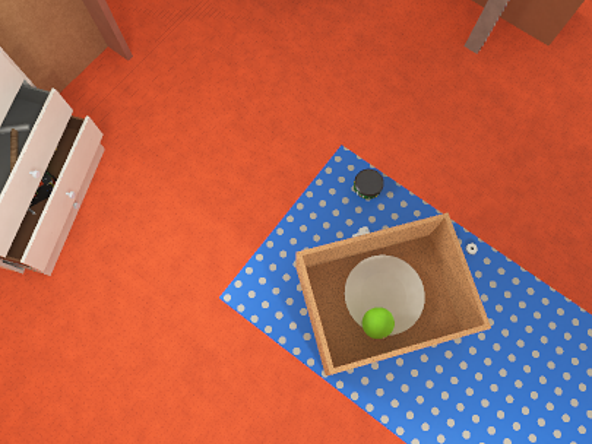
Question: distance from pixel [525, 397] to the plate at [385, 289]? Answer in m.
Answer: About 0.45 m, straight-line.

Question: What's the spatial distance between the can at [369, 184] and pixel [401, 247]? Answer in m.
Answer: Somewhere around 0.20 m.

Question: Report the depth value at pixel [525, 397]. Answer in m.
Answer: I'd estimate 1.29 m.

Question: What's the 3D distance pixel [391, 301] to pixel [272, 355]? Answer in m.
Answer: approx 0.77 m

